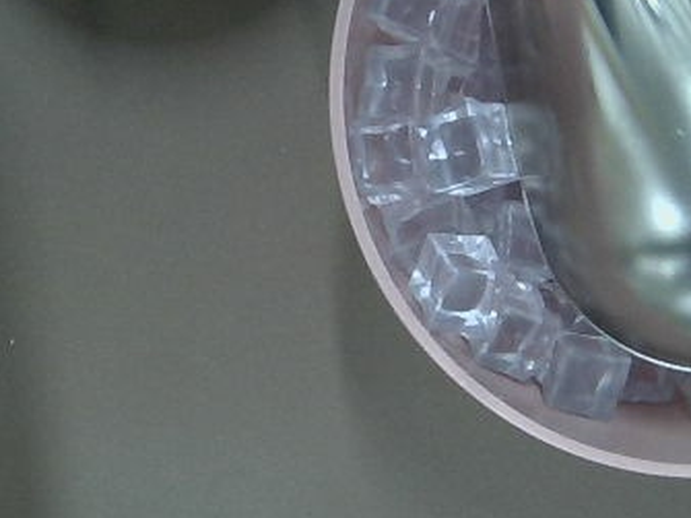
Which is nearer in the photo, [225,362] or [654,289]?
[654,289]

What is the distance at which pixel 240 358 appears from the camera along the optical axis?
1.098 feet

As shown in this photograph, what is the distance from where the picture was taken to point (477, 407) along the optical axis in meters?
0.347

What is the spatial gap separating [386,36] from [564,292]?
0.088 m

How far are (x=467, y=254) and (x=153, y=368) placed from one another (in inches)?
4.85

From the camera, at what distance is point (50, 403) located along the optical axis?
32.6 cm

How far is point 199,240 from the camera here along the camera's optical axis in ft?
1.089

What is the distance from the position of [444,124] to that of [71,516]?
0.186 m

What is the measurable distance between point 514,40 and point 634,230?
0.068 m

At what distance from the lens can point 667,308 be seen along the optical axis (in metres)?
0.256

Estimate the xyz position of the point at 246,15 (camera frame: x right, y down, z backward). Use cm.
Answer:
(-3.5, -8.5, -33.2)

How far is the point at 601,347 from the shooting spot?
0.273 metres

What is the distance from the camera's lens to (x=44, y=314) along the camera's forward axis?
32.5 cm

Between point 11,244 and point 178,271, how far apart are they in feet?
0.192

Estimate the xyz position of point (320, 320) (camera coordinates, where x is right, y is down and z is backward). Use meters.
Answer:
(-0.009, 0.022, -0.338)

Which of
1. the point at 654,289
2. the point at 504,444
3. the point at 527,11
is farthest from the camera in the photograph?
the point at 504,444

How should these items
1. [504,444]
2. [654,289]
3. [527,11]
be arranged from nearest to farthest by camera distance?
[654,289] → [527,11] → [504,444]

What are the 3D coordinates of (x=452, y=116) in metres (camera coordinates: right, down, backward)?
(0.031, -0.042, -0.284)

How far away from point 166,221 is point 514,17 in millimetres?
134

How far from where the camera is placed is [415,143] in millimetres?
283

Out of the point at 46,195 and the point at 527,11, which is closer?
the point at 527,11

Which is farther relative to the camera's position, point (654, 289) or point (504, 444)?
point (504, 444)

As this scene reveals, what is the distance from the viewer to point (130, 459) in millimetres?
330
